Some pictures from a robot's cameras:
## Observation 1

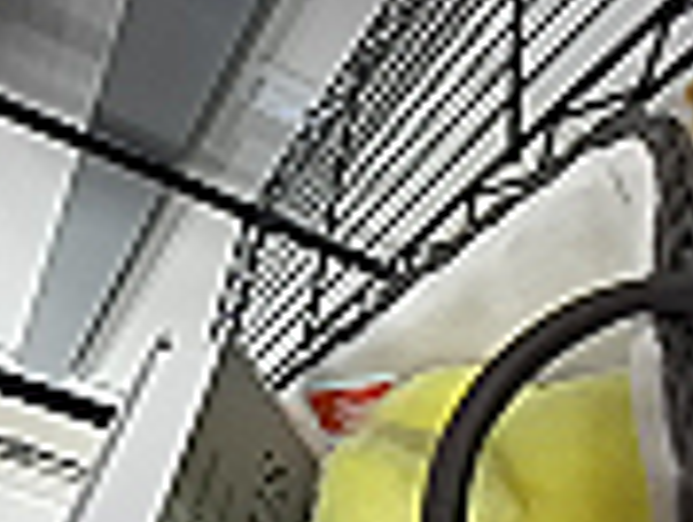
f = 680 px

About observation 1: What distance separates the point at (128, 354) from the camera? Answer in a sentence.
The point at (128, 354) sits about 144.0 cm away.
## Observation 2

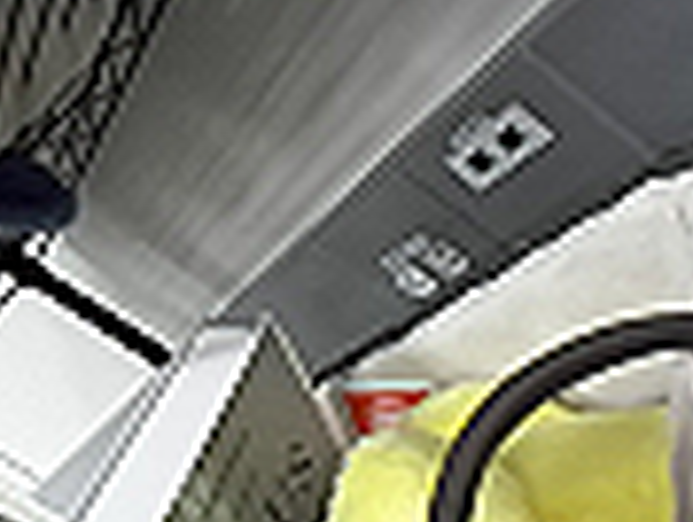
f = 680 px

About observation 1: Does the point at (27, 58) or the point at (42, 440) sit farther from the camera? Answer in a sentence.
The point at (42, 440) is the farther one.
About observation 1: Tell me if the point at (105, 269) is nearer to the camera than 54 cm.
No.
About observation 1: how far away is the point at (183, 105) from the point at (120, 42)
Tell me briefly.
Best guess: 9.6 cm.
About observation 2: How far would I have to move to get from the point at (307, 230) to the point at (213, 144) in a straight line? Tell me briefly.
~11.3 cm
